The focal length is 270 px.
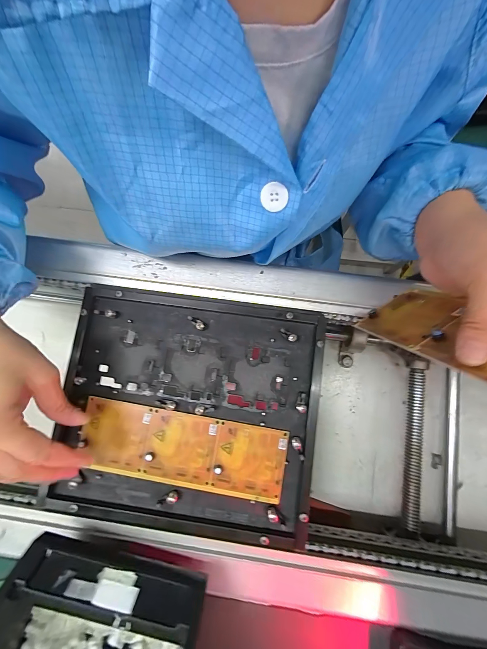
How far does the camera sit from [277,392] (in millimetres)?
294

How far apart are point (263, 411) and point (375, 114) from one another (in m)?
0.27

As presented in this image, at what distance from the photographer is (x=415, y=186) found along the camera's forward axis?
0.720ft

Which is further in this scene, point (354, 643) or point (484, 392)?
point (484, 392)

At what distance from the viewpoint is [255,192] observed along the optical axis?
7.83 inches

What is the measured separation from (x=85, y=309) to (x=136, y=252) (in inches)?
3.34

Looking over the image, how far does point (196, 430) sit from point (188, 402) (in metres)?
0.03

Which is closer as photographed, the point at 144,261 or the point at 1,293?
the point at 1,293

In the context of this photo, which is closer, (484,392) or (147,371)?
(147,371)

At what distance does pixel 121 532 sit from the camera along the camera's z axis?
0.27 metres

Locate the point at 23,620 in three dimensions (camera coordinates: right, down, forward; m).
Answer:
(-0.191, 0.257, 0.234)

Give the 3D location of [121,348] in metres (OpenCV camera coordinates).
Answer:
(-0.138, 0.027, 0.303)

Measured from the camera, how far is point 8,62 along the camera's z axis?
0.13 m

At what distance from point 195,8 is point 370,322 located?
24.9 cm

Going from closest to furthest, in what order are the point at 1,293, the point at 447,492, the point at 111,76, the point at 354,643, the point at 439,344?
the point at 111,76 < the point at 439,344 < the point at 1,293 < the point at 354,643 < the point at 447,492

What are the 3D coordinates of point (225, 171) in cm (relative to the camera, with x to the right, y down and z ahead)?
(-1.3, -10.8, 19.1)

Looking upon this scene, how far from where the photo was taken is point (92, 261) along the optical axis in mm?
309

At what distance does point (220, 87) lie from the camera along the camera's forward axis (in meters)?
0.14

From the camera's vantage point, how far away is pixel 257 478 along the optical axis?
0.27 m

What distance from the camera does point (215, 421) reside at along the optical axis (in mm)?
283

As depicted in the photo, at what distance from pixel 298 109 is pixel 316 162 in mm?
34

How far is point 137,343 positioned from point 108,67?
231 mm

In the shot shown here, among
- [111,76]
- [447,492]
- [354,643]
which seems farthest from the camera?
[447,492]
